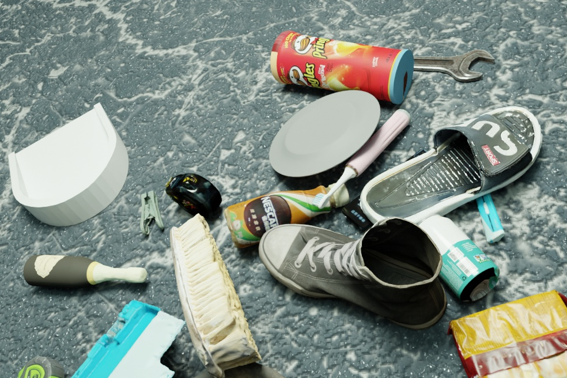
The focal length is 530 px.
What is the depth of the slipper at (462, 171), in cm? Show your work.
Edges: (362, 209), (540, 126)
Actual span parallel to the image plane: about 24.8 cm
Apparent span = sqrt((540 - 362)^2 + (209 - 126)^2) = 196 px
Distance = focal length * actual span / apparent span = 530 * 24.8 / 196 = 67.1 cm
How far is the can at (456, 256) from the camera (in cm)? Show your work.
Edges: (419, 223), (488, 292)
Actual span parallel to the image plane: about 11.3 cm
Apparent span = sqrt((488 - 419)^2 + (292 - 223)^2) = 98 px
Distance = focal length * actual span / apparent span = 530 * 11.3 / 98 = 61.1 cm
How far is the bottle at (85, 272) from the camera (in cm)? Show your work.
Edges: (22, 271), (146, 271)
Actual span parallel to the image plane: about 17.4 cm
Apparent span = 146 - 22 = 124 px
Distance = focal length * actual span / apparent span = 530 * 17.4 / 124 = 74.4 cm
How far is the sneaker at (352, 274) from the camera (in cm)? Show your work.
Edges: (260, 240), (446, 299)
Actual span parallel to the image plane: about 22.2 cm
Apparent span = sqrt((446 - 260)^2 + (299 - 240)^2) = 195 px
Distance = focal length * actual span / apparent span = 530 * 22.2 / 195 = 60.3 cm
